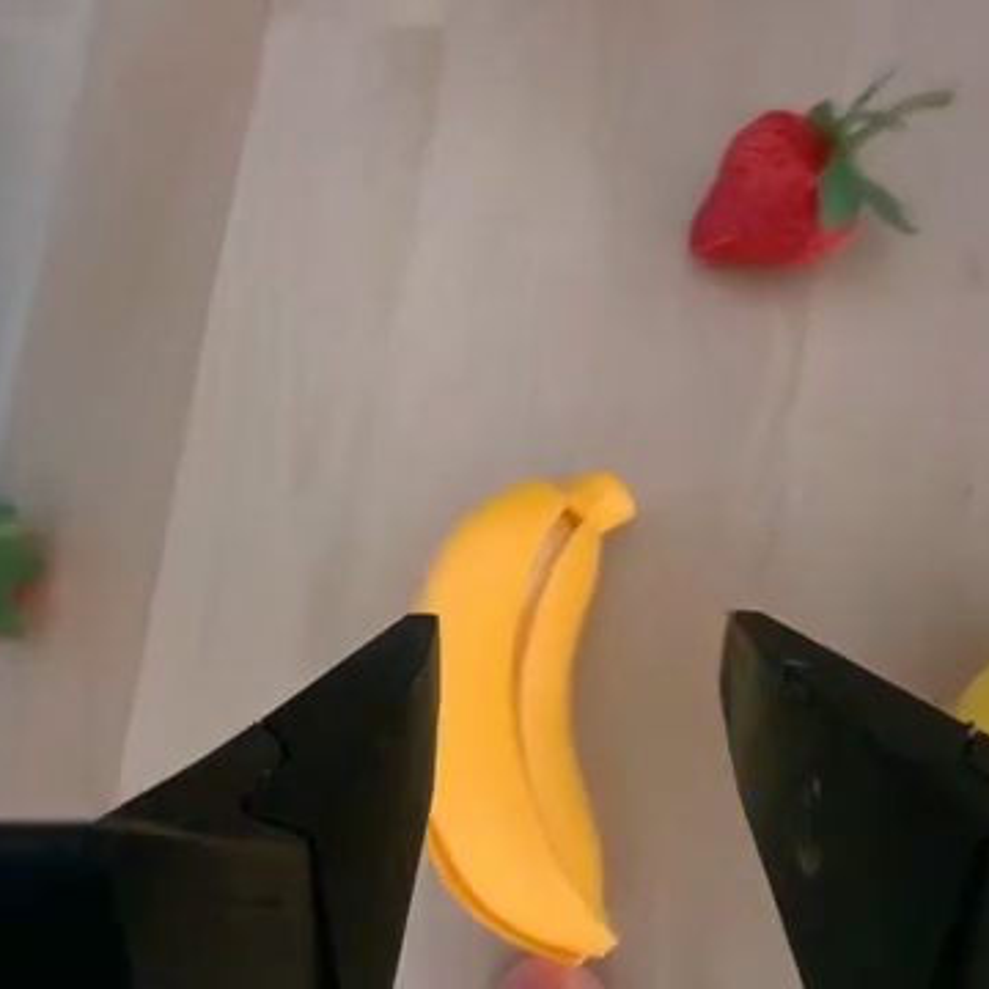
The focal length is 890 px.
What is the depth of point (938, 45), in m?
0.199
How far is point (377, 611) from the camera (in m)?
0.202
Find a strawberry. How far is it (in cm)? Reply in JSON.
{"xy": [792, 190], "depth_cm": 17.5}
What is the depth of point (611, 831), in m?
0.189
